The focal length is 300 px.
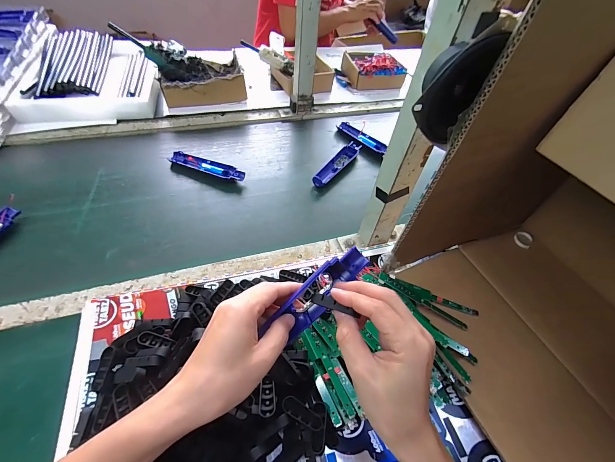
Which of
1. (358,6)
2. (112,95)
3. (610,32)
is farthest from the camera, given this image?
(358,6)

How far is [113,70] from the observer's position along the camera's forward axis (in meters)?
0.837

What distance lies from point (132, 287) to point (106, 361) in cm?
12.5

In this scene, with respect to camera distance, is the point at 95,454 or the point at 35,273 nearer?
the point at 95,454

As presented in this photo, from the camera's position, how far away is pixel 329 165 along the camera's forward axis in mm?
675

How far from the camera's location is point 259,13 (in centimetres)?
117.8

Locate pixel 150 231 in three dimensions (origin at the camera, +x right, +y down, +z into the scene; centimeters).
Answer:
(-27.6, 0.1, 52.3)

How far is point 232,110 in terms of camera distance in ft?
2.600

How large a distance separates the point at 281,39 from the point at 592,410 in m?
1.087

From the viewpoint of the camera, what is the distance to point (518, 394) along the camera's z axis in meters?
0.456

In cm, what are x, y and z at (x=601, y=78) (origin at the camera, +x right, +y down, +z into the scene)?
(29.8, -15.5, 30.2)

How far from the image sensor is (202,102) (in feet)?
2.508

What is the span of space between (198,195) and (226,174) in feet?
0.231

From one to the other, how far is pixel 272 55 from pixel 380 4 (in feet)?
2.044

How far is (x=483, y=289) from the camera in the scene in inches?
20.02

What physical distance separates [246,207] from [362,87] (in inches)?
23.26

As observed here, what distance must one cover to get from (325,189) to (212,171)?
0.242 m

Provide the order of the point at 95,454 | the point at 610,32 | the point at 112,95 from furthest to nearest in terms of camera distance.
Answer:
1. the point at 112,95
2. the point at 610,32
3. the point at 95,454

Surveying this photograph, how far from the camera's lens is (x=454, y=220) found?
472mm

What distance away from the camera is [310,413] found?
1.070 feet

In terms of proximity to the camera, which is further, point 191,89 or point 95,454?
point 191,89

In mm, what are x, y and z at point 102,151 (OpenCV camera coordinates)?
(-457, -178, 664)

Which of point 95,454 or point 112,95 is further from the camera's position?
point 112,95
